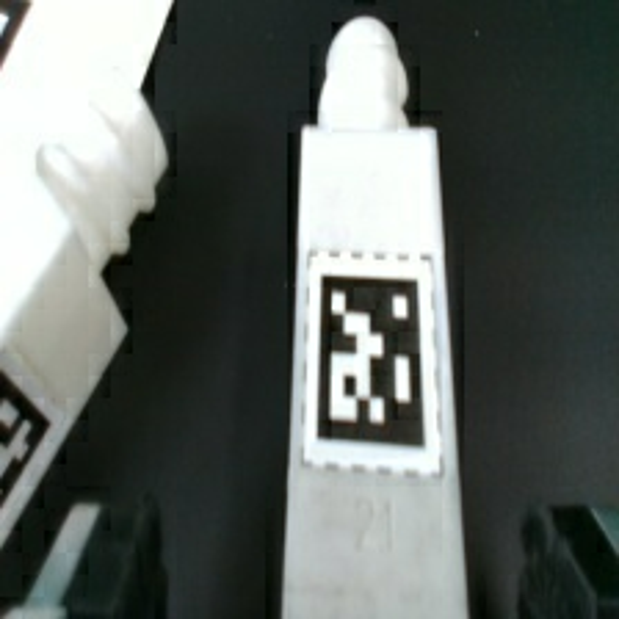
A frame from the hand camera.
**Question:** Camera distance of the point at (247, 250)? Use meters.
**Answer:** 0.126 m, roughly.

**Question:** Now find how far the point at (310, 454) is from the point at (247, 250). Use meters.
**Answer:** Looks like 0.062 m.

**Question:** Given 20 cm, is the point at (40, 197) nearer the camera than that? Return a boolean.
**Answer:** true

